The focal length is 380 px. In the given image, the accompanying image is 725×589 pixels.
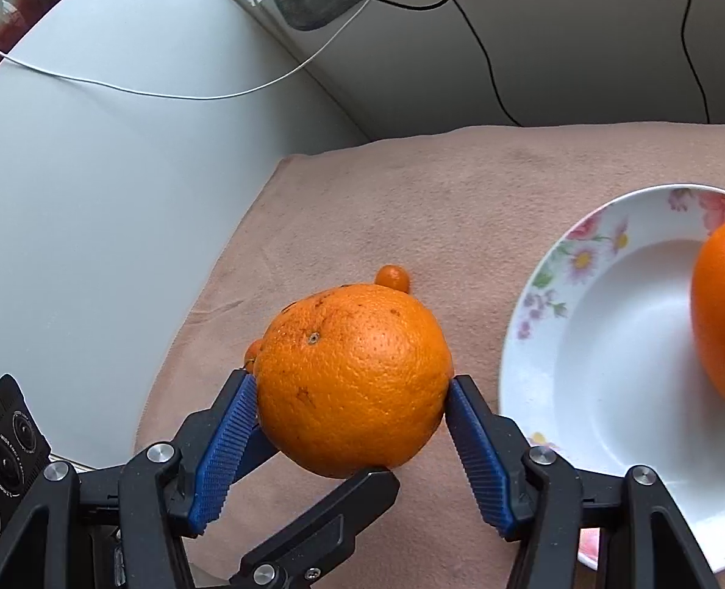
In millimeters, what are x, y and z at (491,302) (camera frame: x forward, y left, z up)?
(213, -77, -5)

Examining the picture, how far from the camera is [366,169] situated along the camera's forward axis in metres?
0.358

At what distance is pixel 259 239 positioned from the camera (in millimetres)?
421

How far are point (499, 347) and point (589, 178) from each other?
0.128 metres

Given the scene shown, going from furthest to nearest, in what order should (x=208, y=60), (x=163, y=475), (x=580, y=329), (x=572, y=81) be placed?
(x=208, y=60) > (x=572, y=81) > (x=580, y=329) > (x=163, y=475)

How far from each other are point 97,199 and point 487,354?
39.6cm

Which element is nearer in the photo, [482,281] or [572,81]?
[482,281]

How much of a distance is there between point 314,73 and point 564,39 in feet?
1.183

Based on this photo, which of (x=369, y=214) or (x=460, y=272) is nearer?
(x=460, y=272)

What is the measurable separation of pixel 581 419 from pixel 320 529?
12.6 centimetres

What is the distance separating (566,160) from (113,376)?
486 mm

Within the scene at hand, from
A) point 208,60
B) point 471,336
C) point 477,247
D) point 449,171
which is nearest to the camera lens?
point 471,336

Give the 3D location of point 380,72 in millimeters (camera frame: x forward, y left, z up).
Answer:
(434, -27, 293)

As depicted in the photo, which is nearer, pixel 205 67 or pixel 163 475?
pixel 163 475

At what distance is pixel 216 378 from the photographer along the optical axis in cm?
34.6

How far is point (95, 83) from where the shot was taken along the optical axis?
0.286 meters

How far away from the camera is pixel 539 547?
0.164ft

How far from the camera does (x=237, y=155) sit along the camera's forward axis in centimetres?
43.9

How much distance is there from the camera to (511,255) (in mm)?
220

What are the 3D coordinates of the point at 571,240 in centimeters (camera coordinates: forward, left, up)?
(16.7, -10.6, 2.6)

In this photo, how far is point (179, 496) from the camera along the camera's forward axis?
6.5 cm

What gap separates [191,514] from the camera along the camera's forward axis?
0.062 metres

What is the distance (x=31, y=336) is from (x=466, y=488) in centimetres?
42.0
